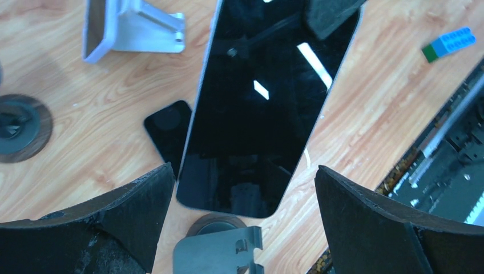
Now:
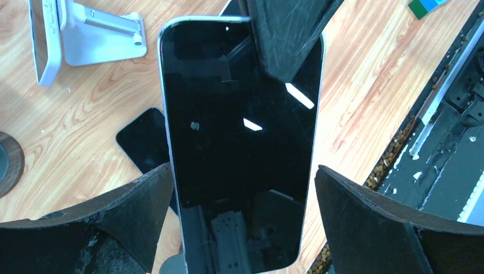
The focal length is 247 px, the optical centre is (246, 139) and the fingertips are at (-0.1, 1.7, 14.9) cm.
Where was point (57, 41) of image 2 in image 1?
[114, 24]
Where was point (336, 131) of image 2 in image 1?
[345, 149]
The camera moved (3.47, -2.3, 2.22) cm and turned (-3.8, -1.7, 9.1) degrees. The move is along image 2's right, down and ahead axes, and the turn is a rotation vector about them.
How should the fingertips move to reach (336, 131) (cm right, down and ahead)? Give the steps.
In image 1: (345, 149)
Lens distortion: small
Corrected for the turn = (345, 149) rotated by (3.8, 1.7, -9.1) degrees = (353, 116)
Parallax in x = 353 - 336 = 17 px
Pixels from centre = 353 - 246 = 107 px
Depth = (focal length × move right - pixels from centre × move ahead) / parallax = (247 × 3.47 - 107 × 2.22) / 17 = (857.09 - 237.54) / 17 = 619.55 / 17 = 36.4 cm
Right of the camera = (x - centre x) × depth / focal length = (336 - 246) × 36.4 / 247 = 13.3 cm
Down from the camera = (y - centre y) × depth / focal length = (131 - 139) × 36.4 / 247 = -1.2 cm
From the fingertips = (right, down, depth) - fingertips = (13.3, -1.2, 36.4) - (-0.1, 1.7, 14.9) = (13.4, -2.9, 21.5) cm
Would closing now pinch that exact spot? no
